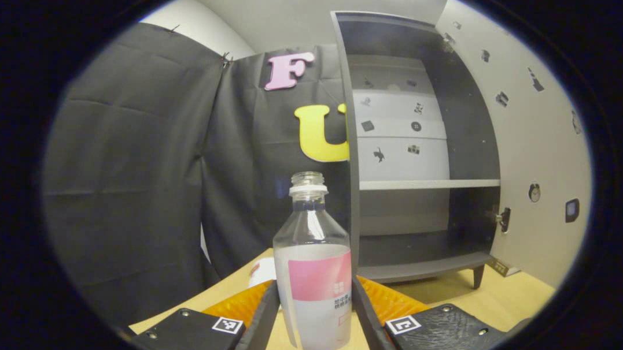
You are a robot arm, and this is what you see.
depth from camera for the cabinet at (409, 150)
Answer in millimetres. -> 595 millimetres.
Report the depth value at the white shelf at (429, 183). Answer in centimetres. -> 31.3 centimetres.
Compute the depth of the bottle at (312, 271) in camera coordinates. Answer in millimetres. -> 99 millimetres.
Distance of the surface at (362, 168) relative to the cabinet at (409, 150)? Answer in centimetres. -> 19.2 centimetres.
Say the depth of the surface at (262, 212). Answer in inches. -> 35.0 inches.
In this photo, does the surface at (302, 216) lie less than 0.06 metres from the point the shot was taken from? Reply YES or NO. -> NO.
